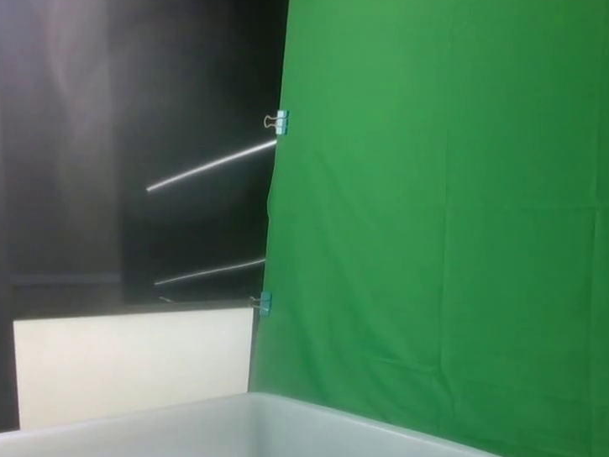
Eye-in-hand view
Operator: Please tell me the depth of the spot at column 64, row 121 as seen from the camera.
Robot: That's 134.2 cm.
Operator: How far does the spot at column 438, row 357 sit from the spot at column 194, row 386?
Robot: Looks like 70.5 cm.
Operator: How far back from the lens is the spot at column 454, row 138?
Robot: Close to 87.3 cm.
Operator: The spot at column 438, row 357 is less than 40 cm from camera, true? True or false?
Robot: False
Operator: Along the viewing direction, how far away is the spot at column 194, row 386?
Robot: The camera is 145.4 cm from the spot at column 194, row 386.
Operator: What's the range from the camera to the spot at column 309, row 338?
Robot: About 101.8 cm from the camera.
